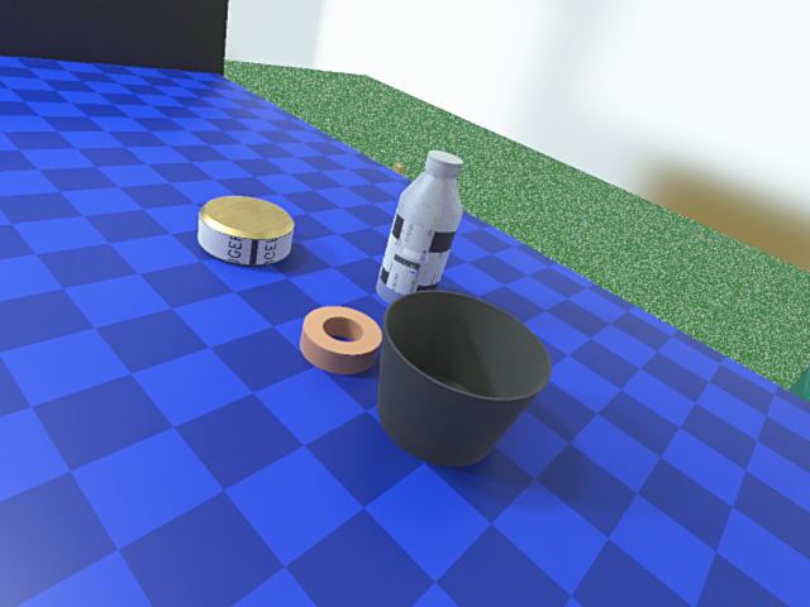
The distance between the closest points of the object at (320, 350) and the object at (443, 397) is 18mm.
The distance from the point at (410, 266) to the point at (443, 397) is 187mm.
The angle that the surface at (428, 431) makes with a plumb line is 10 deg.
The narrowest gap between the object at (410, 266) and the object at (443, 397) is 80mm.
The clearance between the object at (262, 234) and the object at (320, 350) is 94mm.
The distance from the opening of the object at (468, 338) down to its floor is 69mm.
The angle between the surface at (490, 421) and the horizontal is 80 deg.
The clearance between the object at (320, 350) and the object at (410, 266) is 60mm.
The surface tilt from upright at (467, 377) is 10 deg.
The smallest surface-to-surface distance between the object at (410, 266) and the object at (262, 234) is 90mm.
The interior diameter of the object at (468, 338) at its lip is 108mm.
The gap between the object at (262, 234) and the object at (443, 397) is 166mm.
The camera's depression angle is 31 deg.
